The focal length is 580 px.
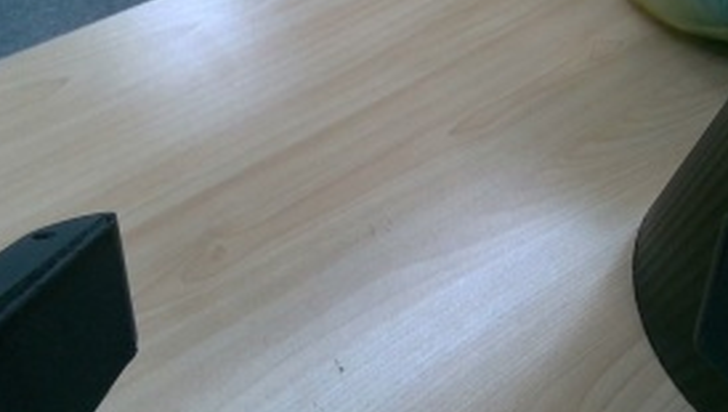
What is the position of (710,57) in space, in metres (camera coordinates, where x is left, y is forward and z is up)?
(-0.245, 0.405, 0.105)

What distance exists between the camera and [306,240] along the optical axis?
0.313 m

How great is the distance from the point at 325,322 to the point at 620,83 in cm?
25.7

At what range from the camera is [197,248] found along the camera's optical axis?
309 millimetres

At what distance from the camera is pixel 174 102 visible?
0.363m

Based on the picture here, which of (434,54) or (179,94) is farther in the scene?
(434,54)

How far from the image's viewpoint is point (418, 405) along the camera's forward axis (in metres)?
0.267

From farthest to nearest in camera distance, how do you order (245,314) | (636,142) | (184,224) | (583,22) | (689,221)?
(583,22)
(636,142)
(184,224)
(245,314)
(689,221)

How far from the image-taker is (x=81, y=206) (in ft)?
1.053

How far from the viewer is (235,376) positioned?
27.2 centimetres

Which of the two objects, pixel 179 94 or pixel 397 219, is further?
pixel 179 94

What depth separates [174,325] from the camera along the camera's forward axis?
28.4cm

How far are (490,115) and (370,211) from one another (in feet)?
0.346

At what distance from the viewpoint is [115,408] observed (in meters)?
0.262

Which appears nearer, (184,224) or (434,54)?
(184,224)

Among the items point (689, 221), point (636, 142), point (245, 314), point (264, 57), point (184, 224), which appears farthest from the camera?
point (264, 57)

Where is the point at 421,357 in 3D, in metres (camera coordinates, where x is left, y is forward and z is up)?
(-0.028, 0.280, -0.075)

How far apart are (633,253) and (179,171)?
0.857 feet

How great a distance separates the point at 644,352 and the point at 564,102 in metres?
0.169

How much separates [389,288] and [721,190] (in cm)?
15.8

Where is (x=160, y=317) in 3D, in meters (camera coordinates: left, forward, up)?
(0.101, 0.286, -0.056)

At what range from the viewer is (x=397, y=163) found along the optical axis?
0.343 metres

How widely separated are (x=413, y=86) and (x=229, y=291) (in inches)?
6.97
